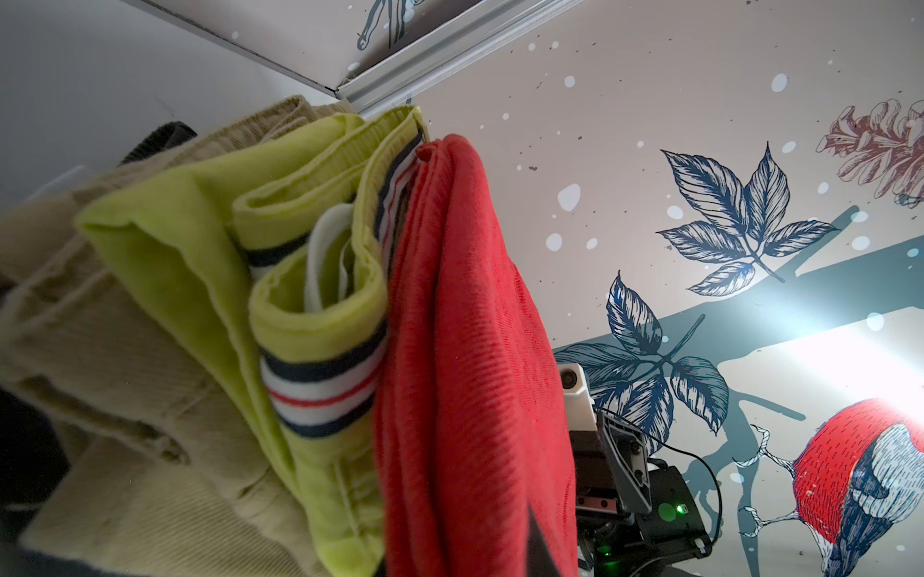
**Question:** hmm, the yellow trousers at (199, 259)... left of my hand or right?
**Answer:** Left

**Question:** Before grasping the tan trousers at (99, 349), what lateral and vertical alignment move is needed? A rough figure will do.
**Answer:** 76 mm to the left, then 45 mm up

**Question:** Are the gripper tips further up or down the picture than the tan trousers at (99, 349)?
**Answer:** Down

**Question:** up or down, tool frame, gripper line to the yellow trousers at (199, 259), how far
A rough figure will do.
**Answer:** 58 mm up

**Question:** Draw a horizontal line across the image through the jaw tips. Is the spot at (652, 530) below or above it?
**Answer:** Below

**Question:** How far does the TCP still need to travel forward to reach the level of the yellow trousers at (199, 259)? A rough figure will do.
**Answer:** 8 mm

